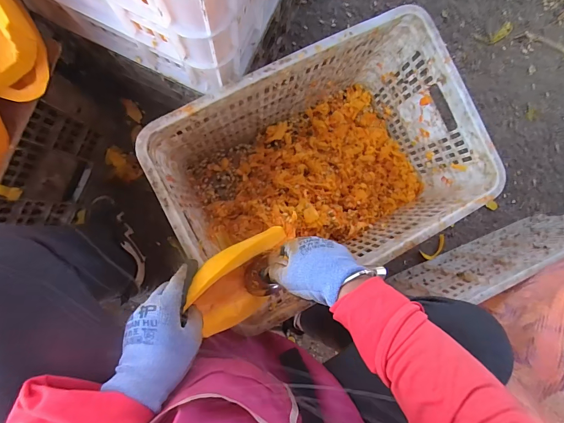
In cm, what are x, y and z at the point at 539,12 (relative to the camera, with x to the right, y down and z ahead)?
(69.5, -53.5, 84.6)

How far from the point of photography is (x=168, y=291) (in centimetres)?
37.5

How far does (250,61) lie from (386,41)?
261 mm

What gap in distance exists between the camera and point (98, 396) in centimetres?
31.0

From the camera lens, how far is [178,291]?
1.235ft

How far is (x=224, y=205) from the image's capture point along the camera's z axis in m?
0.732

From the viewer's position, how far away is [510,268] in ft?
1.944

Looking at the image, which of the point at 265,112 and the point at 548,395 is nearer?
the point at 548,395

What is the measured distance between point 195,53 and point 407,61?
1.334 feet

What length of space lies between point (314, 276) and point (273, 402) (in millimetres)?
141

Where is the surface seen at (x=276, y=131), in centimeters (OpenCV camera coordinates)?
(-1.2, -18.8, 77.3)

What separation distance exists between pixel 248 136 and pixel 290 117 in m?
0.113

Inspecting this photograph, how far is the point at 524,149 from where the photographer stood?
838mm

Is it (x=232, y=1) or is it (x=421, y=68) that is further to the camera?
(x=421, y=68)

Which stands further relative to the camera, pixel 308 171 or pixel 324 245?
pixel 308 171

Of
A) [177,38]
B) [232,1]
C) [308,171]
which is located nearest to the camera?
[232,1]

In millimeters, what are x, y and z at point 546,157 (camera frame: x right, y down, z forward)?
(702, -144, 835)

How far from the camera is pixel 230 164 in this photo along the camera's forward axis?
768 mm

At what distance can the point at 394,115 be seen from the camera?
73.9cm

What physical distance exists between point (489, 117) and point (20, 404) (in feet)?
3.412

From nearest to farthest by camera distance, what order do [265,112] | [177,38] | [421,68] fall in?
[177,38]
[421,68]
[265,112]

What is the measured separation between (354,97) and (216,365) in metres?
0.663

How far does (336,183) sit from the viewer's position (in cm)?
73.2
